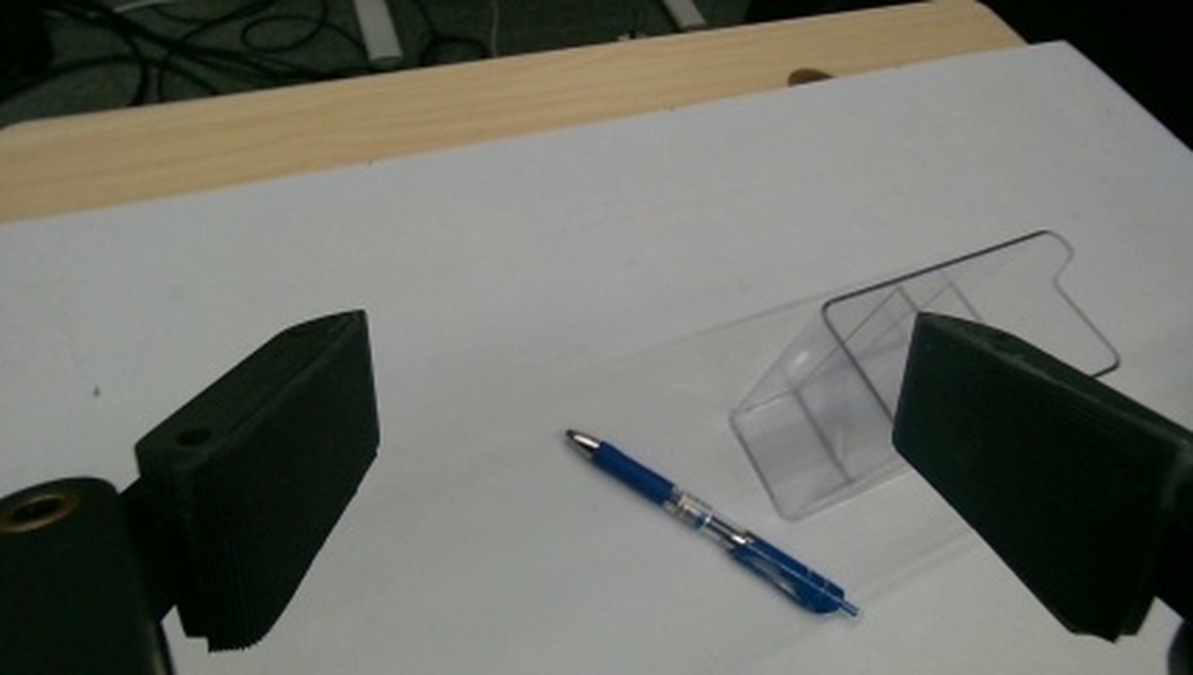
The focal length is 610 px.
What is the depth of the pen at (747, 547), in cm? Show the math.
Physical size: about 14.8 cm
Opposite edges: (571, 430), (847, 614)
Size in the image = sqrt((847 - 571)^2 + (614 - 430)^2) = 332 px
Distance from the camera = focal length * physical size / size in the image = 610 * 14.8 / 332 = 27.2 cm
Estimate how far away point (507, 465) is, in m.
0.28
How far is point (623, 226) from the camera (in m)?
0.36
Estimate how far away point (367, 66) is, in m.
1.28
